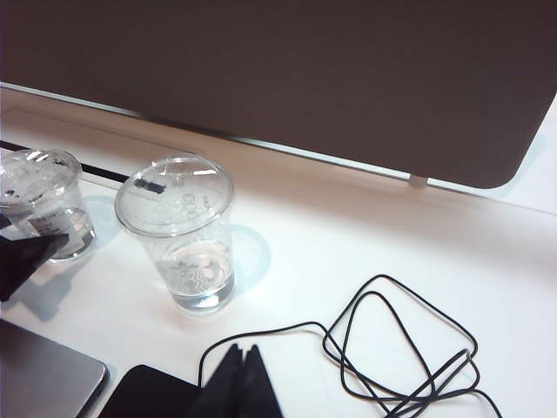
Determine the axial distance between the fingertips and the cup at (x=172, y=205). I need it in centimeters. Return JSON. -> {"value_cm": 20.6}
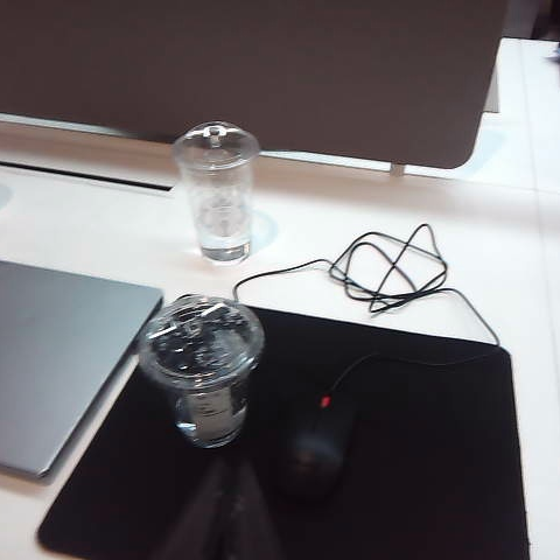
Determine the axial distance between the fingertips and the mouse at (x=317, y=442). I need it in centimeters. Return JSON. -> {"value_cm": 23.5}
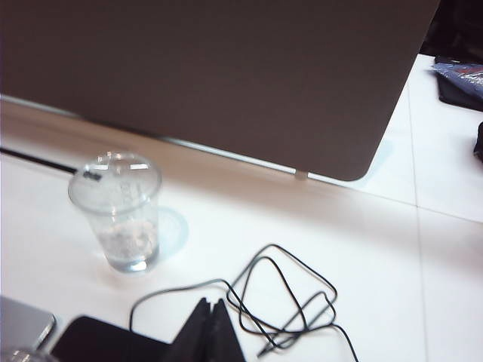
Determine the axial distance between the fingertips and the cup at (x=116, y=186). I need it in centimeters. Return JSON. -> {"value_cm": 24.5}
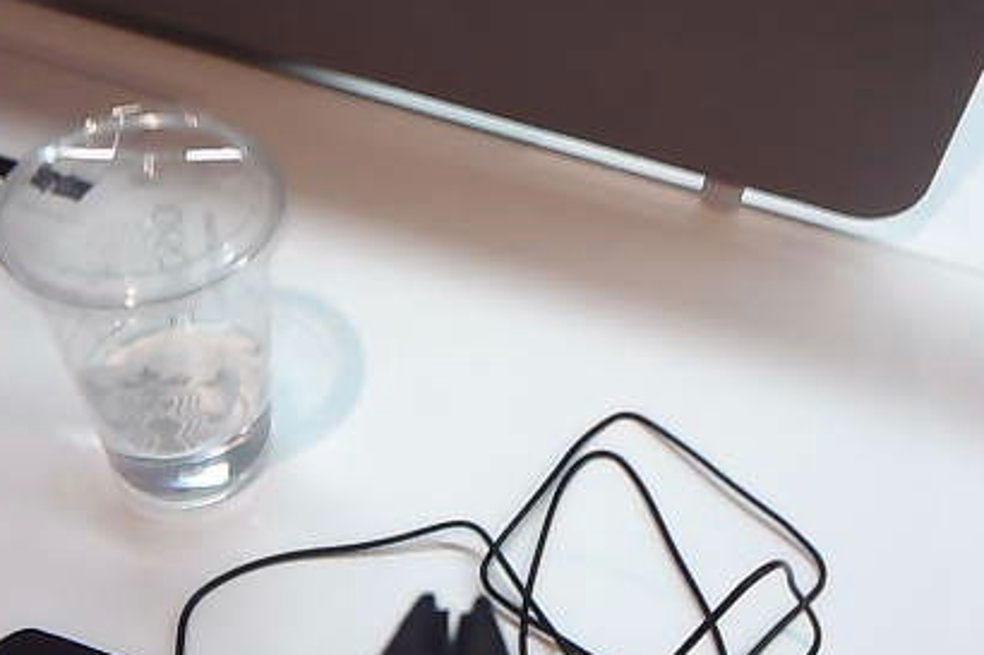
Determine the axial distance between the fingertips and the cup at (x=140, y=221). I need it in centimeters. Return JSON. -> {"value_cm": 24.9}
